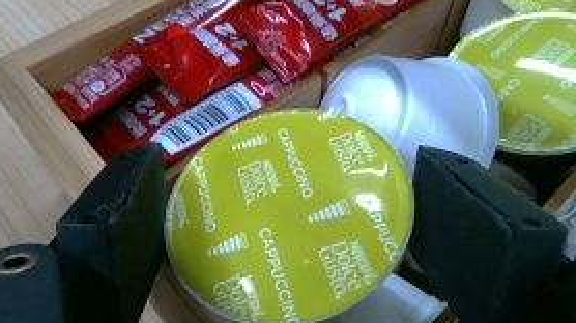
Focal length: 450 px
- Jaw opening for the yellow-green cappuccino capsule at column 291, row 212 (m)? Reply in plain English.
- To grasp the yellow-green cappuccino capsule at column 291, row 212, the gripper must open about 0.044 m.
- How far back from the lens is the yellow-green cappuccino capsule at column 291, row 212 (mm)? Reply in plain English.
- The distance between the lens and the yellow-green cappuccino capsule at column 291, row 212 is 79 mm.
